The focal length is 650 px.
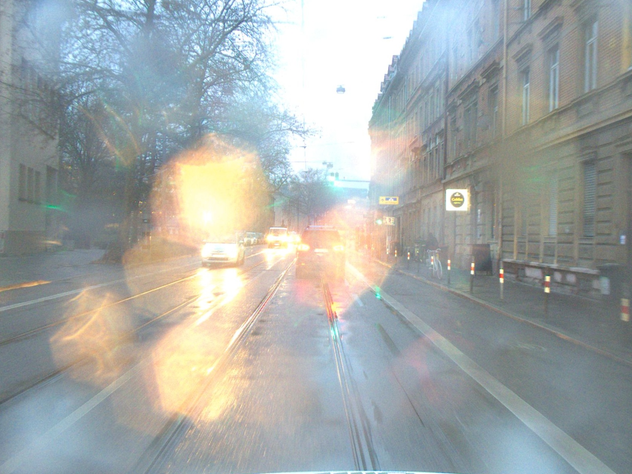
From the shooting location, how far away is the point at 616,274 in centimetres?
1435

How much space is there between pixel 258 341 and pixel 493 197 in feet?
63.8

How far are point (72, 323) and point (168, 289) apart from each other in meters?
6.56

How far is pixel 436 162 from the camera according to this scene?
38.0 meters

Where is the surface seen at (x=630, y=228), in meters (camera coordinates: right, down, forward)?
(7.30, -0.18, 14.86)

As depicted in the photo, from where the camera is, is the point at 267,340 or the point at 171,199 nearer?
the point at 267,340

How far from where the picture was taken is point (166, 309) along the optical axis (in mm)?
12655

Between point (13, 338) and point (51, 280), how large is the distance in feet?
34.3

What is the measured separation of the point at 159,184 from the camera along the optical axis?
68.5 meters

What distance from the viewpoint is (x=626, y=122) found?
14.6m

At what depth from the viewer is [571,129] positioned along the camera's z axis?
17718 millimetres

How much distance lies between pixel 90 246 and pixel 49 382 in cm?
4022

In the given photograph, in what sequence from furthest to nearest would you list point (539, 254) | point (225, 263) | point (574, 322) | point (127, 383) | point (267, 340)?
point (225, 263) > point (539, 254) > point (574, 322) > point (267, 340) > point (127, 383)

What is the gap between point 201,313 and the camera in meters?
12.0

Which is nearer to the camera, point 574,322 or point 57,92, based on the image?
point 574,322

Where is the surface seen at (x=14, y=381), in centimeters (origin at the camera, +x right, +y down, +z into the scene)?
(-298, 137, 649)

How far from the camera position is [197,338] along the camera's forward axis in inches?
369

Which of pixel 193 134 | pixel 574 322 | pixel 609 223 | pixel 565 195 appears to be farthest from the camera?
pixel 193 134

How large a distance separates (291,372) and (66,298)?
358 inches

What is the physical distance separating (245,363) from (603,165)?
11.7 metres

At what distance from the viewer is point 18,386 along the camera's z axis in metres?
6.41

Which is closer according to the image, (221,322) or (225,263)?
(221,322)

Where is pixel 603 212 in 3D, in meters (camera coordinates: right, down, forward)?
(7.04, -0.57, 15.70)
